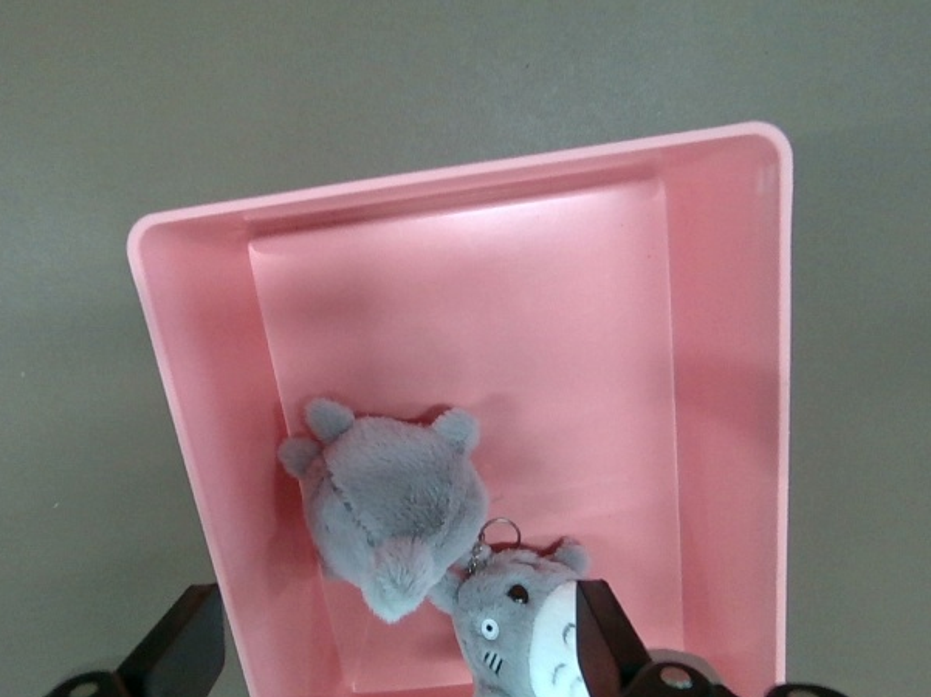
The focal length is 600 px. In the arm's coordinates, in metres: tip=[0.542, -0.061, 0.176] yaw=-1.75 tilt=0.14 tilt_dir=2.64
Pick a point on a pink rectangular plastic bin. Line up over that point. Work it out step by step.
Pink rectangular plastic bin: at (587, 298)
Spot straight below the gripper: (430, 402)
Gap right in the picture ≈ 0.083 m
Gap up in the picture ≈ 0.058 m
Picture right, in the arm's axes = (cos(yaw), sin(yaw)) = (cos(-1.75), sin(-1.75)) = (-0.178, -0.984)
Picture up, in the arm's axes = (-sin(yaw), cos(yaw)) = (0.984, -0.178)
Move = gap right × picture right + gap up × picture up = 0.083 × (-0.178, -0.984) + 0.058 × (0.984, -0.178) = (0.042, -0.092) m
New position = tip + move = (0.542, -0.061) + (0.042, -0.092) = (0.584, -0.153) m
Length of the move = √(0.042² + (-0.092)²) = 0.101 m
Lined up to begin with (within 0.02 m)? 0.101 ≥ 0.02, so no
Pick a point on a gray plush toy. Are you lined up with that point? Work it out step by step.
Gray plush toy: at (395, 496)
Spot straight below the gripper: (430, 402)
Gap right in the picture ≈ -0.014 m
Gap up in the picture ≈ -0.026 m
Picture right, in the arm's axes = (cos(yaw), sin(yaw)) = (cos(-1.75), sin(-1.75)) = (-0.178, -0.984)
Picture up, in the arm's axes = (-sin(yaw), cos(yaw)) = (0.984, -0.178)
Move = gap right × picture right + gap up × picture up = -0.014 × (-0.178, -0.984) + (-0.026) × (0.984, -0.178) = (-0.023, 0.018) m
New position = tip + move = (0.542, -0.061) + (-0.023, 0.018) = (0.519, -0.043) m
Length of the move = √((-0.023)² + 0.018²) = 0.029 m
Lined up (within 0.02 m)? 0.029 ≥ 0.02, so no
